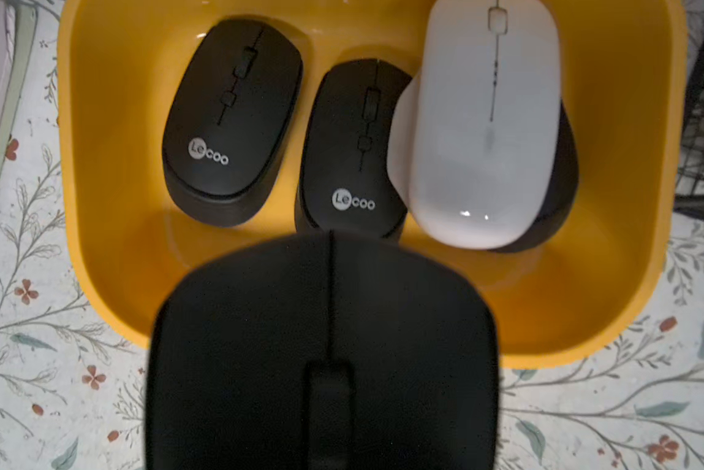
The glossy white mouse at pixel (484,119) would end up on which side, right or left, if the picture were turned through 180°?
left
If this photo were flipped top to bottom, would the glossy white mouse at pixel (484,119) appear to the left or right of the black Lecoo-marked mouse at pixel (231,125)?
right
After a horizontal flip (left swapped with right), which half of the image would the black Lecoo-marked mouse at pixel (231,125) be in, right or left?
right
